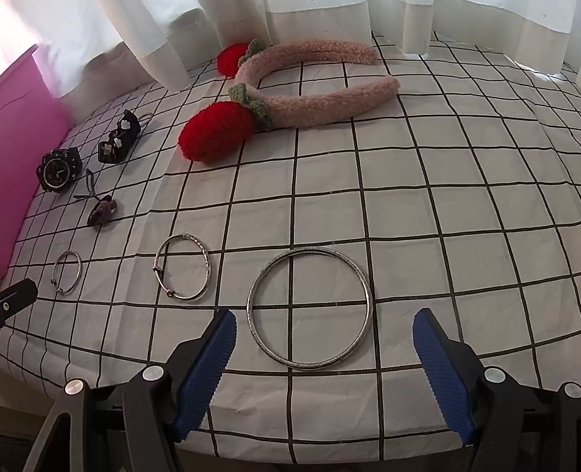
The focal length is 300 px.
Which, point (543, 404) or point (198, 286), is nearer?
point (543, 404)

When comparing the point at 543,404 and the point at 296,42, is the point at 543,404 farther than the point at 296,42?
No

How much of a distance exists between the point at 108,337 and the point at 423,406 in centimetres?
21.1

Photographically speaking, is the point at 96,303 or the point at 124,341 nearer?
the point at 124,341

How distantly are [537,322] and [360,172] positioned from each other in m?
0.158

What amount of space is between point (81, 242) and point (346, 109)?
0.906ft

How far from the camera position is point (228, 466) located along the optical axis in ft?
2.332

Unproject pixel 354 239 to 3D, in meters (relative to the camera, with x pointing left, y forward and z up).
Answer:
(-0.039, 0.180, -0.002)

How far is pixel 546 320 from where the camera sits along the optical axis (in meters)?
0.122

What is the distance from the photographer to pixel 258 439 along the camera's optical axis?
0.133m

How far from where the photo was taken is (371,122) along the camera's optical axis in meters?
0.232

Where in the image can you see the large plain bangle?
(309, 307)

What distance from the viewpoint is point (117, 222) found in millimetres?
239

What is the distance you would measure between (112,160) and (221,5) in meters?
0.217

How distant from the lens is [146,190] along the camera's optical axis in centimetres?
24.7

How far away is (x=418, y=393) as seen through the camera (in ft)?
0.411

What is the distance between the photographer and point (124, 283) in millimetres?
201

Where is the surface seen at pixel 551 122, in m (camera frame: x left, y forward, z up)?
(-0.262, 0.197, 0.122)
